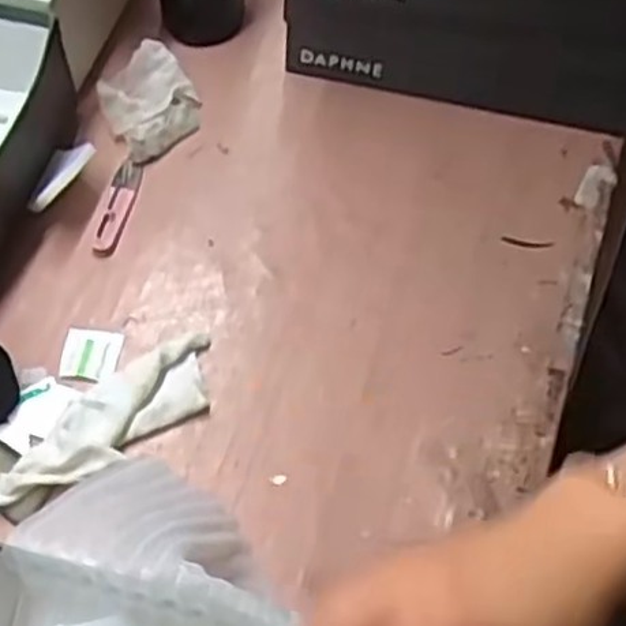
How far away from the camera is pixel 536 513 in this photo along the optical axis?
371 millimetres

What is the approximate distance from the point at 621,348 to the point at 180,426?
48.5 centimetres

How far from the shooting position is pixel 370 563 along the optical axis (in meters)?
0.612

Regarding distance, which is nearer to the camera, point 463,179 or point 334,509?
point 334,509

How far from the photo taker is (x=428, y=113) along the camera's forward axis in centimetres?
82.9

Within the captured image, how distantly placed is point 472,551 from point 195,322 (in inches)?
15.56

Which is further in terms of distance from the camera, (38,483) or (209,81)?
(209,81)

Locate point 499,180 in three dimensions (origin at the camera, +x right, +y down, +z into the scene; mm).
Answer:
(150, -106, 795)

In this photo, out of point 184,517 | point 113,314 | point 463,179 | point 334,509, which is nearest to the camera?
point 184,517

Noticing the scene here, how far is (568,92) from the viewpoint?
792 mm

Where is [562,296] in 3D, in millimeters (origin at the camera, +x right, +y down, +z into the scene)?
(188, -10, 738)

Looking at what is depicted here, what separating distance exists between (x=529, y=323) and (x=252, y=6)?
39.7 centimetres

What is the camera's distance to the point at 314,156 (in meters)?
0.803

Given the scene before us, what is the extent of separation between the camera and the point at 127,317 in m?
0.709

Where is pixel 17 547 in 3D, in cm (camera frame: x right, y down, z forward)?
(-17.2, 13.7, 50.3)

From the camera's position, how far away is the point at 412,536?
62.0cm

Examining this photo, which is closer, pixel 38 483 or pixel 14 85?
pixel 38 483

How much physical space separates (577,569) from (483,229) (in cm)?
44.4

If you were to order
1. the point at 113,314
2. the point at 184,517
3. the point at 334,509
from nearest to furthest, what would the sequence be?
the point at 184,517 → the point at 334,509 → the point at 113,314

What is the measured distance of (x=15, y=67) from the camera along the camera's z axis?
78.7cm

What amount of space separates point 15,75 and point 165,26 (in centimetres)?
14.6

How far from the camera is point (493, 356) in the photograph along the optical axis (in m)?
0.702

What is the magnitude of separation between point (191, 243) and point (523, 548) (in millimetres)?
454
